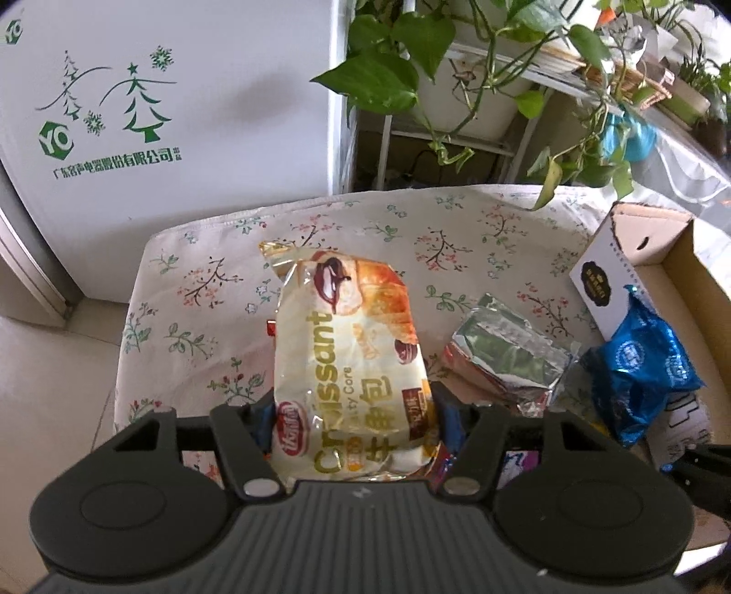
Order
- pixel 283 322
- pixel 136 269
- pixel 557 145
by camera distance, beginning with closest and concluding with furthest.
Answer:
pixel 283 322
pixel 557 145
pixel 136 269

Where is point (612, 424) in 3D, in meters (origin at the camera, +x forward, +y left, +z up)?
(0.169, -0.164, -0.076)

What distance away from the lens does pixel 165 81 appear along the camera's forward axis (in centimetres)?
21.0

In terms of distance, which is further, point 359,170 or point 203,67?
point 359,170

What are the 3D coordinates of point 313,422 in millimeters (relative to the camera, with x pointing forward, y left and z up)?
(110, 16, -39)

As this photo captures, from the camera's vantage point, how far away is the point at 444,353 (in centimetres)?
21.2

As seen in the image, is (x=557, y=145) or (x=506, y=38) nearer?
(x=506, y=38)

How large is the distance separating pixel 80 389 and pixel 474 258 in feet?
2.153

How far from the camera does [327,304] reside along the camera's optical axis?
0.134 m

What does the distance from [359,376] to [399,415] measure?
2.0cm

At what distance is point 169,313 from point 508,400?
248 millimetres

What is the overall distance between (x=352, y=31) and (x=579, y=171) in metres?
0.278

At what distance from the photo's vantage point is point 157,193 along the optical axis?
0.316 metres

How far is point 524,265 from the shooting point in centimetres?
28.6

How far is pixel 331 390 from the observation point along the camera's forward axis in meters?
0.116

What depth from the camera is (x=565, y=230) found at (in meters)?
0.328

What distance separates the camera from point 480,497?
0.179ft

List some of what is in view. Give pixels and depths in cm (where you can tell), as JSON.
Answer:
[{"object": "cardboard box", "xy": [681, 256]}, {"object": "white cabinet", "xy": [183, 92], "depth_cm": 22.2}, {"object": "flowered tablecloth", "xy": [219, 283], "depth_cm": 25.1}, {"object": "croissant pack", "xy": [352, 357], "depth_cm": 12.4}, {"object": "silver foil packet", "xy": [507, 352], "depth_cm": 19.7}, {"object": "blue packet", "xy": [640, 361], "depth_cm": 15.4}]
